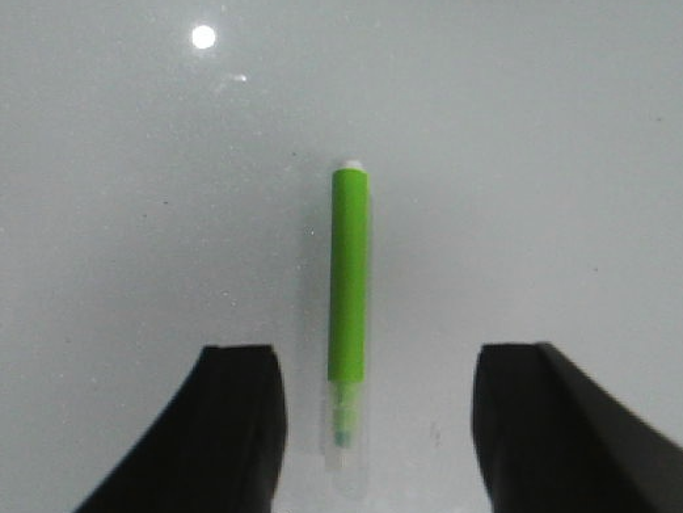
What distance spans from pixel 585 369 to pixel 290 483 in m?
0.136

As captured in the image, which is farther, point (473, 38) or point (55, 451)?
point (473, 38)

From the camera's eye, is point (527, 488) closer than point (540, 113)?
Yes

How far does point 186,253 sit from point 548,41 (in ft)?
0.669

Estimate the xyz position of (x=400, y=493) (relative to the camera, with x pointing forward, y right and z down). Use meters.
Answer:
(0.276, 0.025, 0.099)

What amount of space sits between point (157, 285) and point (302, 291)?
0.064 metres

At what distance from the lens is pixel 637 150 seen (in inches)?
12.01

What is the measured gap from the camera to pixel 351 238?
289 mm

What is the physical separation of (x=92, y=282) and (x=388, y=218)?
0.441ft

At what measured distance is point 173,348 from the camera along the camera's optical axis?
285mm

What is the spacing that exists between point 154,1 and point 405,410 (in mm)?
228

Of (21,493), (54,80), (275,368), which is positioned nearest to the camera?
(275,368)

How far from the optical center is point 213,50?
0.311 meters

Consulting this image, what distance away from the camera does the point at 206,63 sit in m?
0.310

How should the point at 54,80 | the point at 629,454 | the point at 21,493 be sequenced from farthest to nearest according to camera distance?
1. the point at 54,80
2. the point at 21,493
3. the point at 629,454

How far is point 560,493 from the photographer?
0.080 metres

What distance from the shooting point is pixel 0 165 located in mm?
299

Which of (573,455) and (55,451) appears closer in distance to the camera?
(573,455)

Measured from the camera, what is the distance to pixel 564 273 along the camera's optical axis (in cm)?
29.4

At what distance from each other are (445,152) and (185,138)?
4.82 inches

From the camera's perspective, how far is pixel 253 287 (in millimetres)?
291

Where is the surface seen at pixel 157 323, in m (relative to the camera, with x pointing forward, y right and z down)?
(0.287, -0.080, 0.029)

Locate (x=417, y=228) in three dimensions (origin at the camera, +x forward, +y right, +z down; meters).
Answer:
(0.297, 0.035, -0.013)
